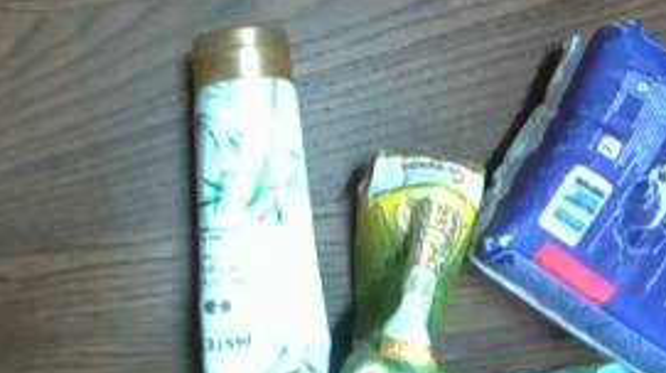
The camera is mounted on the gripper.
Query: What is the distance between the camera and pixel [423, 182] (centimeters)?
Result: 38.4 cm
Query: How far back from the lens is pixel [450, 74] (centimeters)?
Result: 44.0 cm
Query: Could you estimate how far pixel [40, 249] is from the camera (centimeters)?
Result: 38.6 cm
